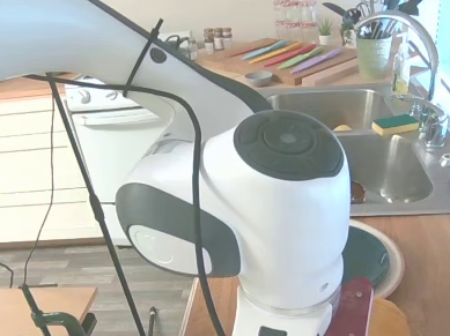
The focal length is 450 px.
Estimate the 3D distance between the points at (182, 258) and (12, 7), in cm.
21.1
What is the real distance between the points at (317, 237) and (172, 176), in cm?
10.7
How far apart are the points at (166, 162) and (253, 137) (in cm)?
7.4
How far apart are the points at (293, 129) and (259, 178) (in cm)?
4.3
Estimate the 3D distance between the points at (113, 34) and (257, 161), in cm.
18.9
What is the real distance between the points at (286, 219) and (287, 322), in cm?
10.8
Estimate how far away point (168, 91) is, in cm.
39.3
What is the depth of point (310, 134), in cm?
28.5
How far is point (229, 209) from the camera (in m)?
0.297
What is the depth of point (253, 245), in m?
0.307
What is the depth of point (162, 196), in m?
0.308
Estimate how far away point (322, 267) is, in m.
0.317
